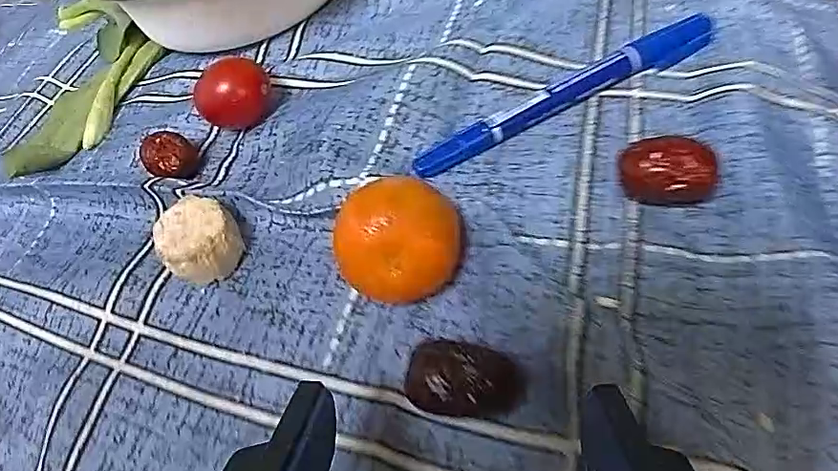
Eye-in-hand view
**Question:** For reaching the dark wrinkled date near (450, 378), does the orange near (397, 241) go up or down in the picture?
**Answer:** Down.

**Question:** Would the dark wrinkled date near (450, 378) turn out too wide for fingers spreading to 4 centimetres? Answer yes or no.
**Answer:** No.

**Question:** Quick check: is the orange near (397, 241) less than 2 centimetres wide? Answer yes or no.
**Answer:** No.

